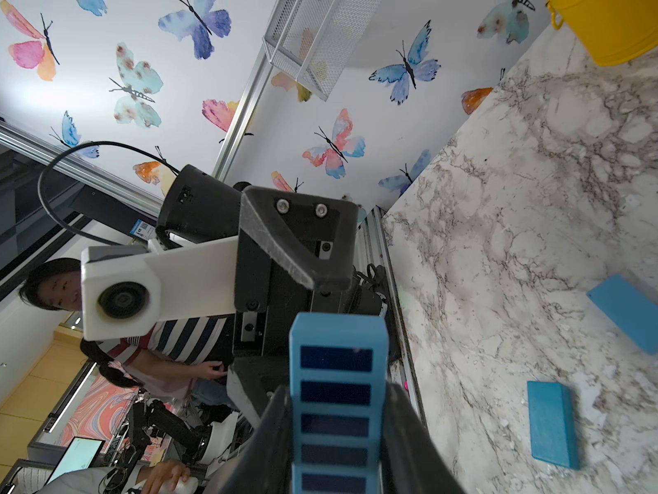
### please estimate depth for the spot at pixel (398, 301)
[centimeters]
approximately 51.5 cm

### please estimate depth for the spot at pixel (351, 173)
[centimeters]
approximately 71.0 cm

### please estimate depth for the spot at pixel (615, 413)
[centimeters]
approximately 22.2 cm

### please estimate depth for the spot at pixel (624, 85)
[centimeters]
approximately 31.6 cm

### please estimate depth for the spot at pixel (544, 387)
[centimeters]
approximately 25.8 cm

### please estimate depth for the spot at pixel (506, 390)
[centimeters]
approximately 29.8 cm

